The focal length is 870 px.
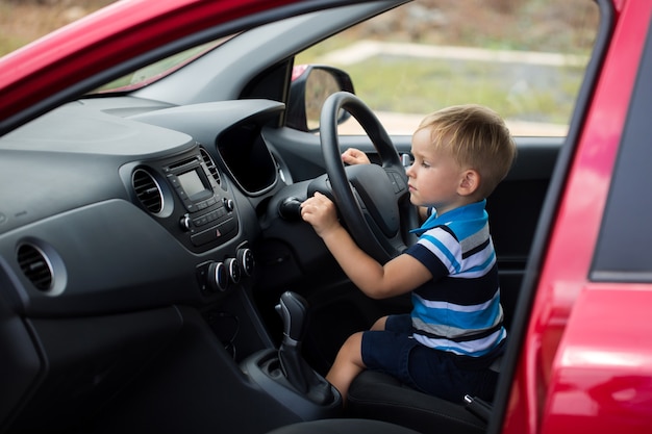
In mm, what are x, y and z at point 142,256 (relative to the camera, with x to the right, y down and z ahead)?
(-408, 88, 1927)

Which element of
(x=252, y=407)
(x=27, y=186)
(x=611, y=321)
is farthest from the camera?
(x=252, y=407)

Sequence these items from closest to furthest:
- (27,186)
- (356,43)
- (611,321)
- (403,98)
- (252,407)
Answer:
(611,321) → (27,186) → (252,407) → (403,98) → (356,43)

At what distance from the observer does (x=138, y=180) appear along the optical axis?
6.66 feet

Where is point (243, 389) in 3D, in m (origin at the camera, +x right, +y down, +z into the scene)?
(-0.21, 0.43, 2.16)

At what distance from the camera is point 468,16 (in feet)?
35.2

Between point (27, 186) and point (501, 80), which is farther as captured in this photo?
point (501, 80)

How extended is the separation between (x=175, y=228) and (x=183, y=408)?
465mm

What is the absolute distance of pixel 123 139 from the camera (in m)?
2.10

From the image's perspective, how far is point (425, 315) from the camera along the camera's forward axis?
2082 mm

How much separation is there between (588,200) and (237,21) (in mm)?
558

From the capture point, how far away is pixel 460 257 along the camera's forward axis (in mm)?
1986

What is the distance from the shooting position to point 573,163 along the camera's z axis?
1.14 meters

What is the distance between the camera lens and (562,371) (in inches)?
41.9

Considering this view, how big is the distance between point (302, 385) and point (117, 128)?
79cm

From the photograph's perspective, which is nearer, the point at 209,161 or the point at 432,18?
the point at 209,161

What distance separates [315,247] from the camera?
8.10 ft

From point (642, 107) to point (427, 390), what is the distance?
1.12m

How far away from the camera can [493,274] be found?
2.08 m

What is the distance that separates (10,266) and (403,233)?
107 centimetres

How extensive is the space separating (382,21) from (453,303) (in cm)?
892

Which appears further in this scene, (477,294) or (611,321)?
(477,294)

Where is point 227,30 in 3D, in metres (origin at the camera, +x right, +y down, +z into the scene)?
(-0.14, -0.27, 1.28)
